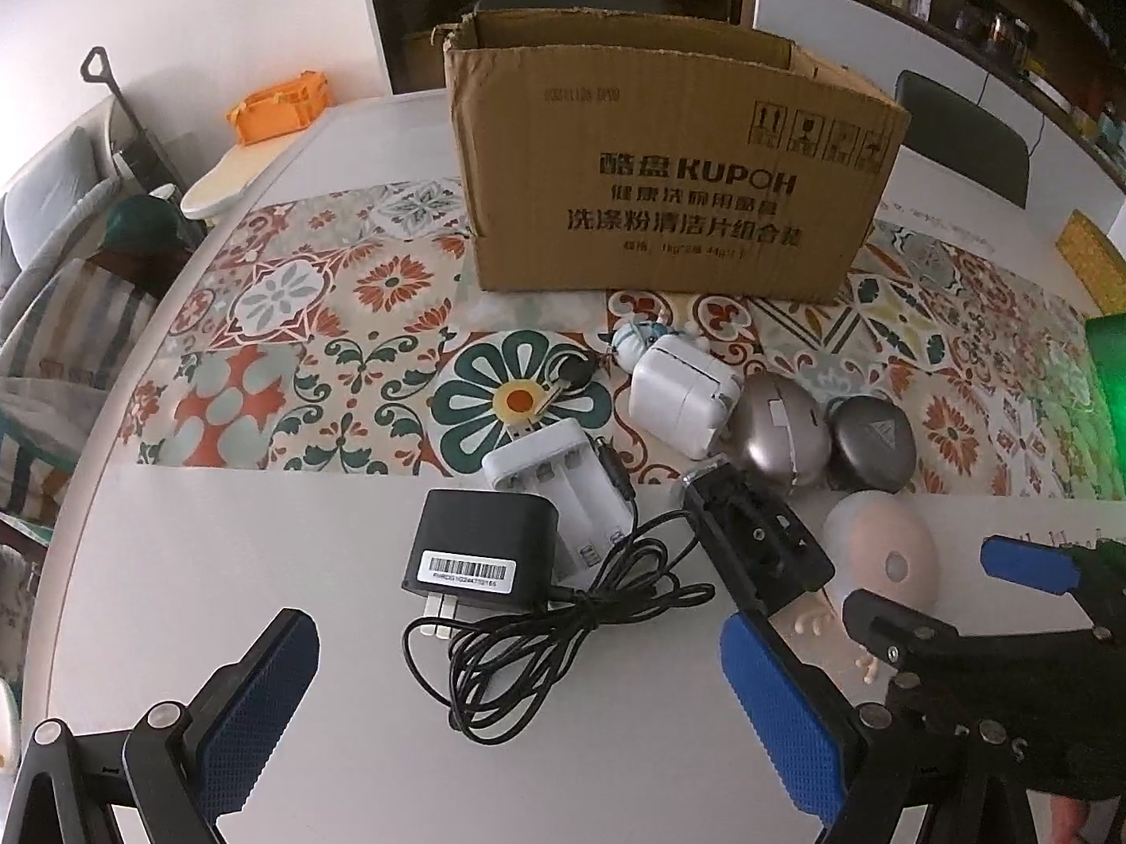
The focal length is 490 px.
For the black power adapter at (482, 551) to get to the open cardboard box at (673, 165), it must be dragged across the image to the right.
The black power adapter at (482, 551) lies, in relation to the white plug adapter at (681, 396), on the left side of it in the image.
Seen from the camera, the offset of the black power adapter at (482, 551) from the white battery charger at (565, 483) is 3.3 cm to the left, 2.3 cm down and 3.9 cm back.
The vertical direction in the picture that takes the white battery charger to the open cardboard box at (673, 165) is up.
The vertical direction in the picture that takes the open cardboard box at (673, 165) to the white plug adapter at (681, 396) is down.
